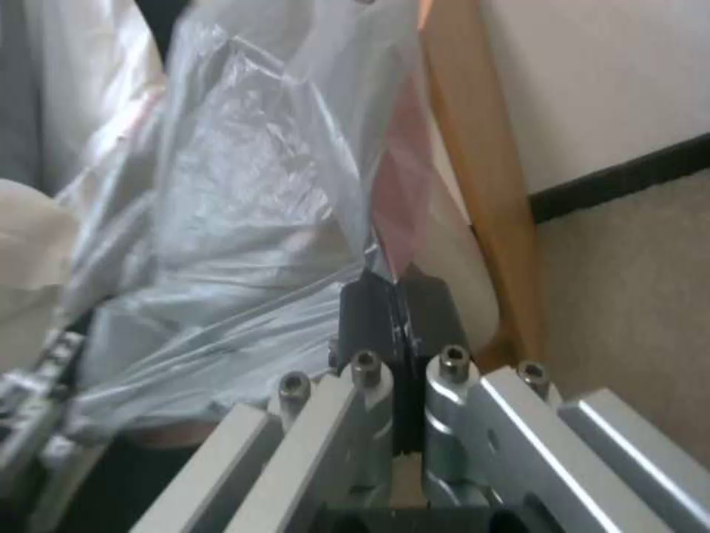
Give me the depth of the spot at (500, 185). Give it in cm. 49.8
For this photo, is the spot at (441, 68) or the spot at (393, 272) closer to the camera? spot at (393, 272)
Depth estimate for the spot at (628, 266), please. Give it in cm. 60.2
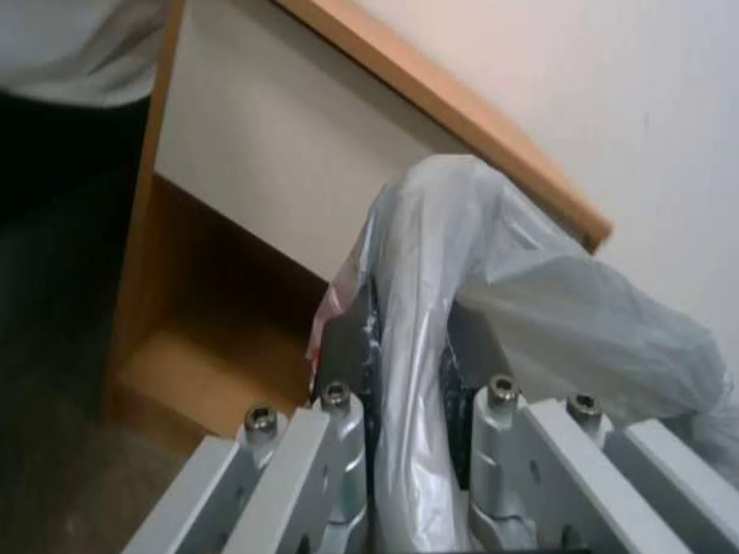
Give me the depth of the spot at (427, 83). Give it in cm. 32.0
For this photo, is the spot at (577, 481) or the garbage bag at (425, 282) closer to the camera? spot at (577, 481)
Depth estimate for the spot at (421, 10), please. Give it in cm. 58.9
